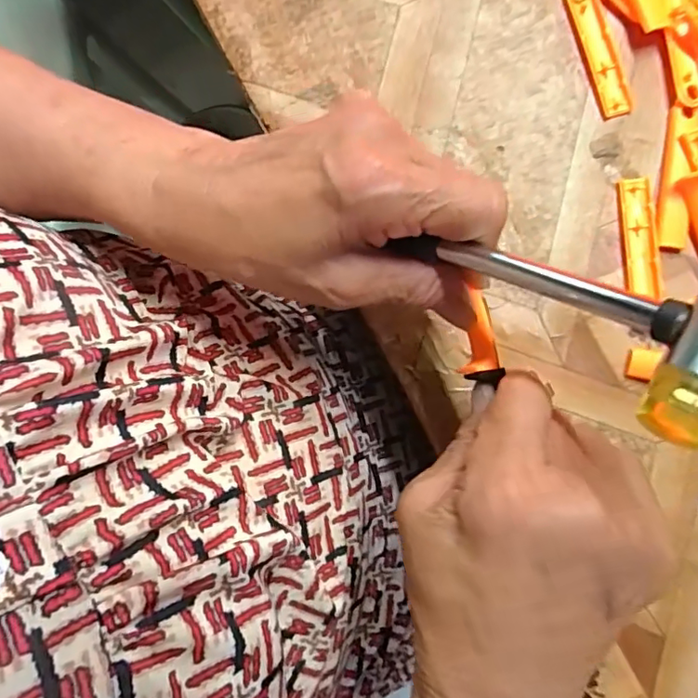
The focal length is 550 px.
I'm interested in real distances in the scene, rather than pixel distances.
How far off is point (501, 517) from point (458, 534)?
0.02m

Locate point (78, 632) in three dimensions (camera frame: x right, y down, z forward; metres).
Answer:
(-0.076, 0.079, 0.158)

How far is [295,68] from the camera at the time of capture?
0.30m

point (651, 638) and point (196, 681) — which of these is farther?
point (651, 638)

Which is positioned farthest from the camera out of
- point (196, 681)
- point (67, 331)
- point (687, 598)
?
point (687, 598)

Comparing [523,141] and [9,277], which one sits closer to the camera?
[9,277]

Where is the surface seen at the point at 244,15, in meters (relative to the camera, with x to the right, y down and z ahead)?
(-0.060, -0.192, 0.304)

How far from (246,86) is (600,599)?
29.4 centimetres

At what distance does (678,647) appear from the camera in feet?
0.87

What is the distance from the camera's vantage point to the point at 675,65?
10.55 inches

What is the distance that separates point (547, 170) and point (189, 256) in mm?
188

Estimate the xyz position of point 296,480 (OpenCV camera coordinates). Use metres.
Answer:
(-0.025, 0.062, 0.265)

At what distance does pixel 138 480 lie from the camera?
19.8cm

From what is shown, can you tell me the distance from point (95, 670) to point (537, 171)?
0.28m

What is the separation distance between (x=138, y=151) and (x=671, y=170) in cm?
25.0

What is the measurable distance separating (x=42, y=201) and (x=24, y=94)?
4.7cm

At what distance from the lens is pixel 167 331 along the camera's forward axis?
24.1cm

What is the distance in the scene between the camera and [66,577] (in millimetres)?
162

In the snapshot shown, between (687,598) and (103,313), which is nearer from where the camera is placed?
(103,313)

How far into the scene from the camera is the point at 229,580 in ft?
0.64

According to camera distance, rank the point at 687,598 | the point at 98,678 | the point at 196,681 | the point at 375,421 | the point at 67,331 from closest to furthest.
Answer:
the point at 98,678
the point at 196,681
the point at 67,331
the point at 687,598
the point at 375,421

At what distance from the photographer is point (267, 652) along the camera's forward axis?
209mm

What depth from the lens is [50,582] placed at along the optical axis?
15.8 centimetres
